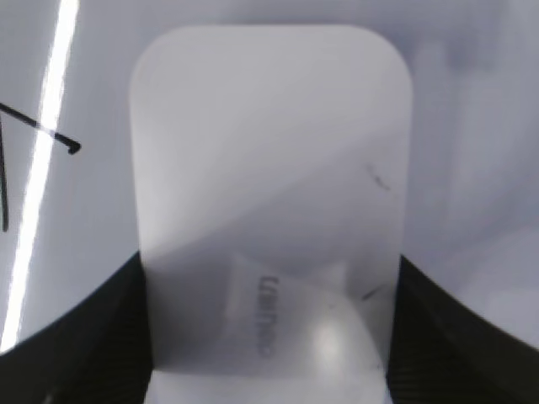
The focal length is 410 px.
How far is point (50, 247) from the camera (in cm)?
13.6
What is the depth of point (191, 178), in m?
0.090
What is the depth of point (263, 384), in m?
0.104
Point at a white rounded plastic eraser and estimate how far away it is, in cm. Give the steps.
Location: (270, 130)
Endpoints: (138, 214), (402, 214)
Apparent size = 402 - 138 = 264 px
Actual size ≈ 5.9 cm
Distance from the camera = focal length * actual size / apparent size = 410 * 5.9 / 264 = 9.2 cm
